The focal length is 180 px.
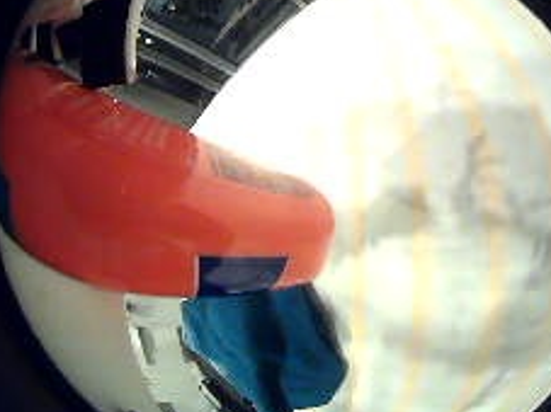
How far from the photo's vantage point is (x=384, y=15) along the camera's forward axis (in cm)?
15.9

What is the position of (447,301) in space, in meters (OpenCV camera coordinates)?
(0.137, 0.095, 0.108)

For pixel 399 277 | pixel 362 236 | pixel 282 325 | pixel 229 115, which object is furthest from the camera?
pixel 229 115

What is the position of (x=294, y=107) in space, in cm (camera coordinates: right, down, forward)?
(2.9, -17.4, 29.7)

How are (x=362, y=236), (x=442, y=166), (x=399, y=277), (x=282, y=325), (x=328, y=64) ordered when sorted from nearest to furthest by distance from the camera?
(x=442, y=166), (x=399, y=277), (x=362, y=236), (x=282, y=325), (x=328, y=64)

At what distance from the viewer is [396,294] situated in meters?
0.146

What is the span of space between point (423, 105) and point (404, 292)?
0.632 feet

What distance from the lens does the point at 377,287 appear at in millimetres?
163

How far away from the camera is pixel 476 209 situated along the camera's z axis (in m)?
0.095

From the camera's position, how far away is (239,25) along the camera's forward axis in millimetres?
1733

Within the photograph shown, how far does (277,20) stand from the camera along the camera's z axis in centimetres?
153.4

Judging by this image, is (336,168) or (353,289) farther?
(336,168)

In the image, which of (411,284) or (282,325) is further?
(282,325)

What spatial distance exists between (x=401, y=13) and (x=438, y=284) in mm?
381

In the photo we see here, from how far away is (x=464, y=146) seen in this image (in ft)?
0.331

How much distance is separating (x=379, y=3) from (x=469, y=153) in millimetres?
341

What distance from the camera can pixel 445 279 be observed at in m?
0.113

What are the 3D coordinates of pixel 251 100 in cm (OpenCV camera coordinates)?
(-7.7, -27.6, 44.6)

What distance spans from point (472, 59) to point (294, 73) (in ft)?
1.070

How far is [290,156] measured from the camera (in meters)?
0.285

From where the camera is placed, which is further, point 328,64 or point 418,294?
point 328,64

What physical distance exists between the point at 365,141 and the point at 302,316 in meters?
0.215

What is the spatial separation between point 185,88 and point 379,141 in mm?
3659
